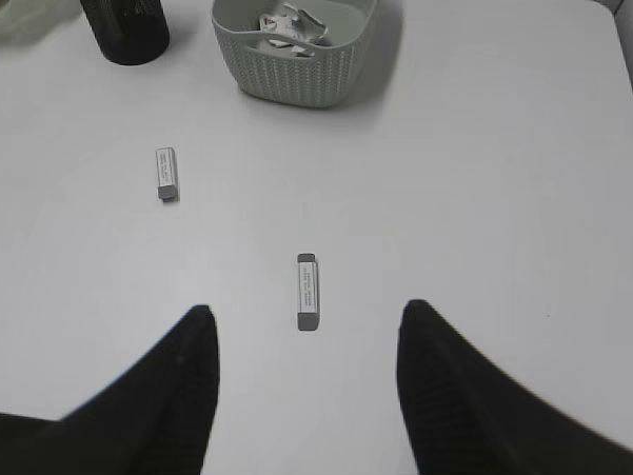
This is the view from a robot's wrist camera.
The left-right offset of the basket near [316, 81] with respect to the end effector is 0.5 inches right.
Only counting the approach direction, the basket is forward of the fingertip plane by 15.9 inches.
